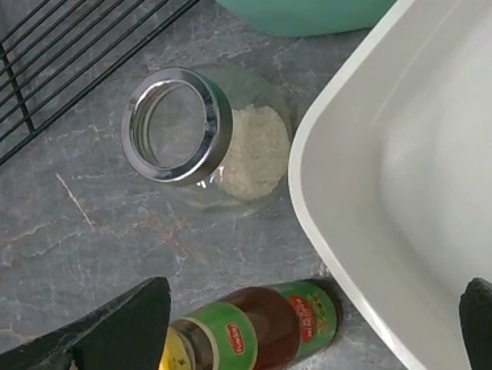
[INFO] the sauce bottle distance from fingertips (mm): 106
